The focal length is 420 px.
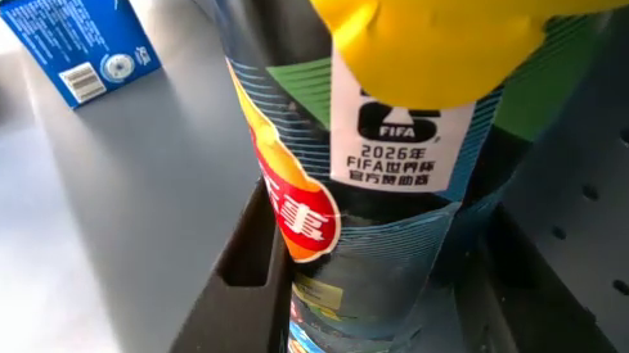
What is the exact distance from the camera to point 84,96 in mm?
371

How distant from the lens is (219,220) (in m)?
0.294

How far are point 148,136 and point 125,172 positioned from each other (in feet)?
0.122

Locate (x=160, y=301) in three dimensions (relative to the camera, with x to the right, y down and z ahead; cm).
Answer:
(-9.3, 7.6, 26.2)

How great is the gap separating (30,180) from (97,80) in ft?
0.314

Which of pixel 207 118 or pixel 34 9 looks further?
pixel 207 118

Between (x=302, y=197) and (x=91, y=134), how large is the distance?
351mm

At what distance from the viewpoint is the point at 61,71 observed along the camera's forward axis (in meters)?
0.338

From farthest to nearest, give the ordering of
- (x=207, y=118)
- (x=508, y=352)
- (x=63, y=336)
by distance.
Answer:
(x=207, y=118), (x=63, y=336), (x=508, y=352)

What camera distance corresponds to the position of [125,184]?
1.074 ft

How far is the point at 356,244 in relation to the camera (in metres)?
0.075

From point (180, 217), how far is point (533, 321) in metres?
0.262

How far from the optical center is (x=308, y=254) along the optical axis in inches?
3.27

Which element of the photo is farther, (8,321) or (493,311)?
(8,321)

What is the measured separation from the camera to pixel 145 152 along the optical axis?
0.346 meters

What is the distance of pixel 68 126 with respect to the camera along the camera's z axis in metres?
0.374

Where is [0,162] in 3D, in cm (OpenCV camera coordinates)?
(-25.5, -1.2, 35.9)

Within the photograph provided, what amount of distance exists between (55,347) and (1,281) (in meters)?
0.070

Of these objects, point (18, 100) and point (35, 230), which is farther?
point (18, 100)

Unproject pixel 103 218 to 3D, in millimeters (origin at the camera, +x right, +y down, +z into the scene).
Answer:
(-149, 30, 309)

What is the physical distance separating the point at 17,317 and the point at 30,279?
26 mm

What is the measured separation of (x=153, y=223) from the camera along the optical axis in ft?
0.983

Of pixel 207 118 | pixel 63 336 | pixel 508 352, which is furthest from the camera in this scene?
pixel 207 118
